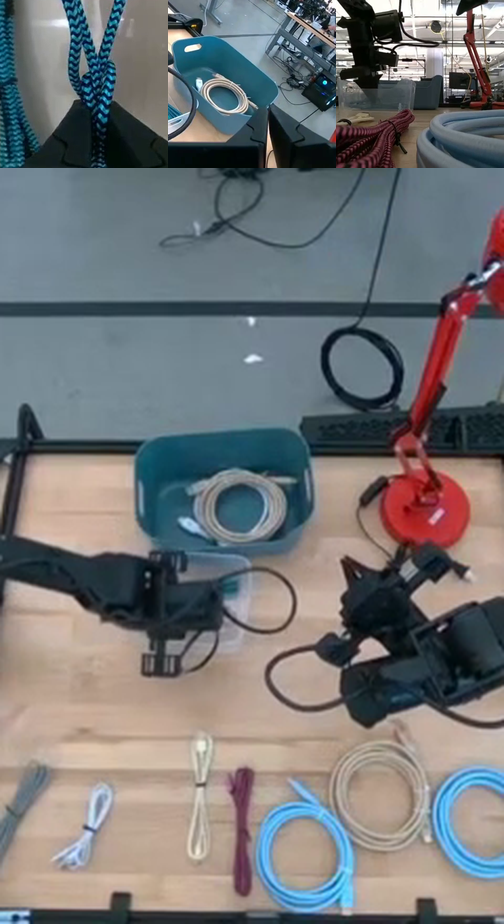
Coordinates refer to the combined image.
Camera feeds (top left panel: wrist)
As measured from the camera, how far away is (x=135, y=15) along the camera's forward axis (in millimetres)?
122

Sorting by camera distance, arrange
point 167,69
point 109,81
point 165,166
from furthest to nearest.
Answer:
point 167,69 → point 109,81 → point 165,166

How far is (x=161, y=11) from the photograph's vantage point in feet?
0.391

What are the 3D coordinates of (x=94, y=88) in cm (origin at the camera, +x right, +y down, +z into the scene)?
(0.4, 0.2, 9.9)

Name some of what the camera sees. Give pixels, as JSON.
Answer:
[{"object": "teal-and-black braided USB cable", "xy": [108, 33]}]

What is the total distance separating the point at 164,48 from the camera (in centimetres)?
12.3

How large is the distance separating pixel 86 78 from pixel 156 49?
4.2cm

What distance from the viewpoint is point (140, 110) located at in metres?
0.132

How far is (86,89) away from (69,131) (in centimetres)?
2.2

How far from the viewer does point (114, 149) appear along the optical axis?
3.22 inches

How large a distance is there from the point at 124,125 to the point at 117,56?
0.050 metres

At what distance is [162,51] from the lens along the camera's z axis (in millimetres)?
123

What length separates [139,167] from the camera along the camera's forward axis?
0.063 m

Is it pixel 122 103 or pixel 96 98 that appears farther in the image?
pixel 122 103

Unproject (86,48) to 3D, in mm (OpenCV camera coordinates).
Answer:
(1, -13, 101)

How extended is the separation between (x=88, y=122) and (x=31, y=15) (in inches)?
2.75

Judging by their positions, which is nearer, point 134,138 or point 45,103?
point 134,138

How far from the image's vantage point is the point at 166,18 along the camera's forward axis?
12.0 centimetres
